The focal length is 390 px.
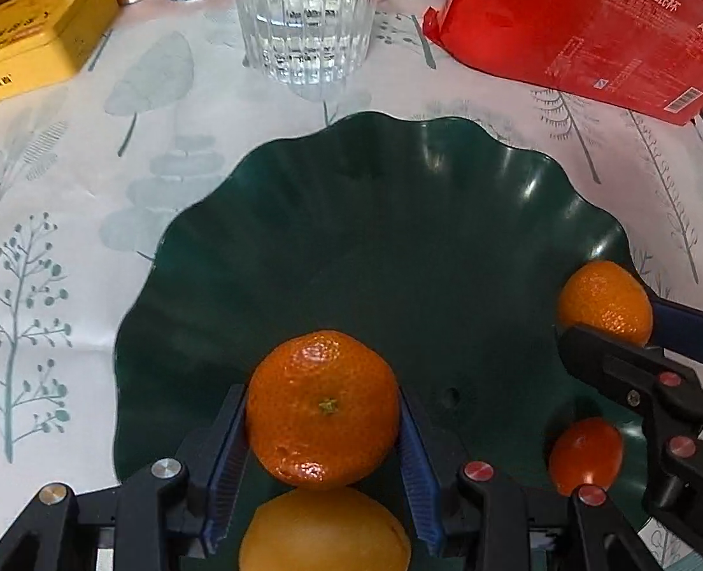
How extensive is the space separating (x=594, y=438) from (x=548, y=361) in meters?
0.041

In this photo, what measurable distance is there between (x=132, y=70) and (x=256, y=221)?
164mm

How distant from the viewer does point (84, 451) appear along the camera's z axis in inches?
5.02

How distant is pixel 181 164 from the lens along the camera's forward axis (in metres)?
0.177

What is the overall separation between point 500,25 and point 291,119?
0.138m

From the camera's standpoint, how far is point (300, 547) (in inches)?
3.43

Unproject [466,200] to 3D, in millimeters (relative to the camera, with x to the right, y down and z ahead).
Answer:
(52, -38, 170)

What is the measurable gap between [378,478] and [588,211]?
0.155m

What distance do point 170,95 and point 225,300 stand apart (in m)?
0.140

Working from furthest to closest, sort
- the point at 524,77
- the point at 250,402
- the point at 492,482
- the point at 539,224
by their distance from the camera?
the point at 524,77
the point at 539,224
the point at 250,402
the point at 492,482

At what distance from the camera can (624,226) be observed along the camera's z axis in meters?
0.197

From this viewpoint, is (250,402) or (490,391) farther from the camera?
(490,391)

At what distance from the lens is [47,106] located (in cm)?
18.6

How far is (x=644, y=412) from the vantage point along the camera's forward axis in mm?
86

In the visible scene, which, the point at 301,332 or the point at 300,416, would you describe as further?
the point at 301,332

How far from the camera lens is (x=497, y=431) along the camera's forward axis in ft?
0.475

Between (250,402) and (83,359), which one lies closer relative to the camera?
(250,402)

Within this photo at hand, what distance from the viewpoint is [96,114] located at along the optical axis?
18.5 cm

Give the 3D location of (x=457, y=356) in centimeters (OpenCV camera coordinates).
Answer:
(4.3, 2.8, 15.3)

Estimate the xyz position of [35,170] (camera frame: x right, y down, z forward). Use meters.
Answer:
(-0.184, -0.071, 0.169)

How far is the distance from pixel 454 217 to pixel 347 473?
0.119 metres

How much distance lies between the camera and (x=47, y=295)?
147mm

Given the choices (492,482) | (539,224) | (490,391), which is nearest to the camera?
(492,482)
